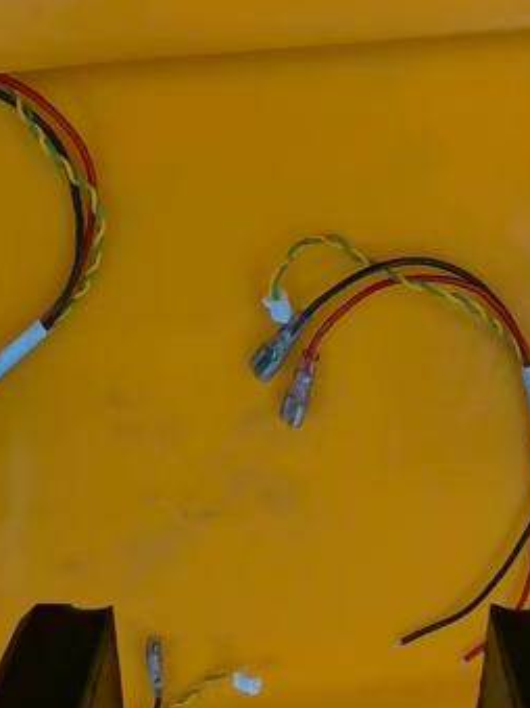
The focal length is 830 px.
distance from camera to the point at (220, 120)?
It's 194 mm away.
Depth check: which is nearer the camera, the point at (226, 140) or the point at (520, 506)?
Should be the point at (226, 140).
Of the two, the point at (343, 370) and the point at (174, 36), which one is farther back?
My answer is the point at (343, 370).
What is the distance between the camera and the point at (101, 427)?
About 238 mm.
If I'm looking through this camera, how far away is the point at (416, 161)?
Depth: 201 mm.
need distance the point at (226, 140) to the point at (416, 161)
Just about 48 mm.
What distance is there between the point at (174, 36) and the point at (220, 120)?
Straight line: 71 mm.
